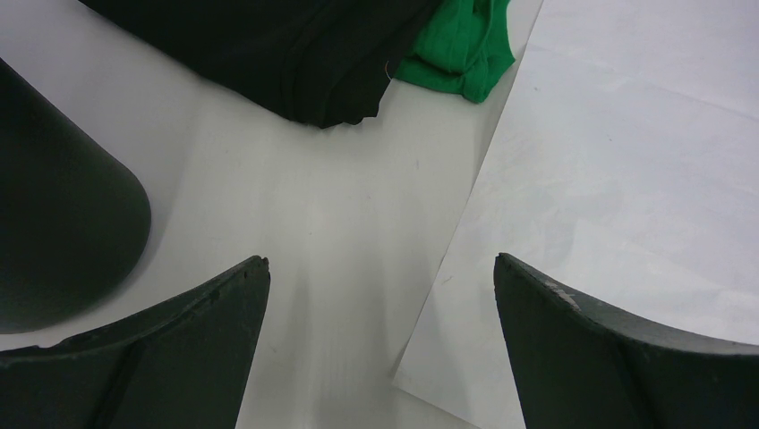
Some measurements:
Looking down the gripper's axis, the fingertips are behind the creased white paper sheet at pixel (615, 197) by 7.0 centimeters.
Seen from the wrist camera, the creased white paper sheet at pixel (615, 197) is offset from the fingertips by 13.7 centimeters right.
